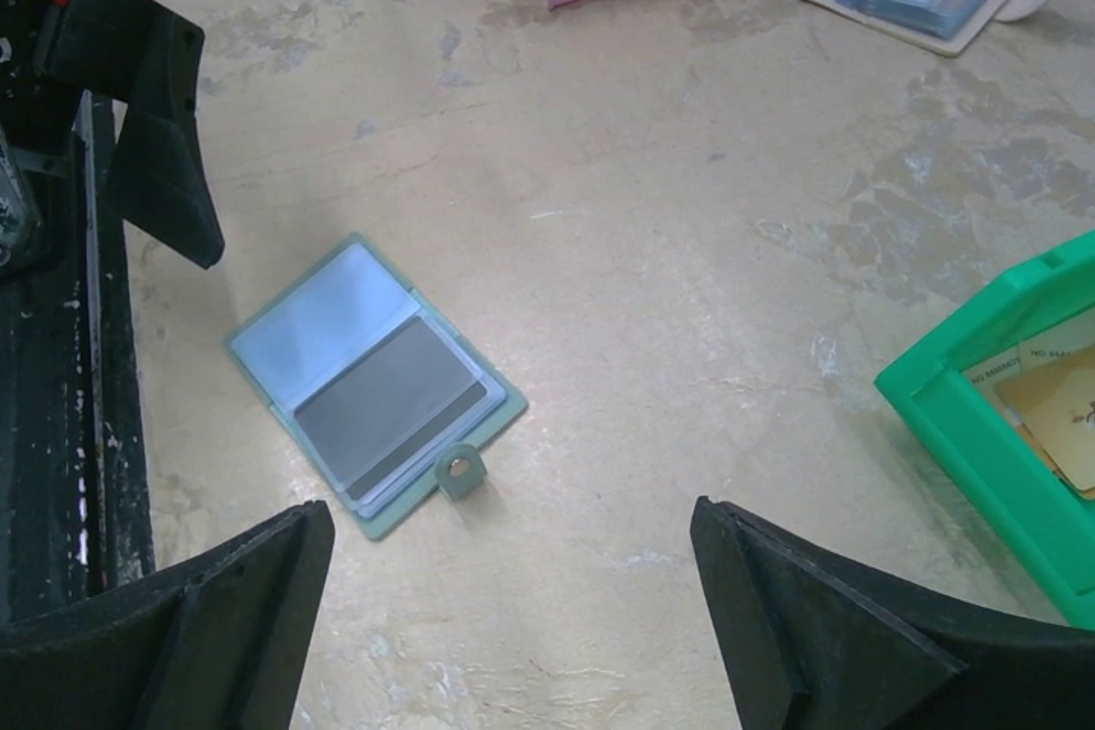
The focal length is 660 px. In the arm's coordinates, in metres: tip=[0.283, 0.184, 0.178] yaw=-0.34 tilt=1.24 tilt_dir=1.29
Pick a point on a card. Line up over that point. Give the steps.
Card: at (1080, 402)
Going straight down, the gripper lands at: (576, 633)
Error right in the picture ≈ 0.228 m
Error up in the picture ≈ 0.085 m
Picture right, in the arm's axes = (cos(yaw), sin(yaw)) = (cos(-0.34), sin(-0.34)) = (0.943, -0.333)
Picture up, in the arm's axes = (-sin(yaw), cos(yaw)) = (0.333, 0.943)
Move = error right × picture right + error up × picture up = 0.228 × (0.943, -0.333) + 0.085 × (0.333, 0.943) = (0.243, 0.004) m
Target = tip + move = (0.283, 0.184) + (0.243, 0.004) = (0.526, 0.188) m
Distance to move = √(0.243² + 0.004²) = 0.243 m
Lined up already (within 0.02 m)? 0.243 ≥ 0.02, so no
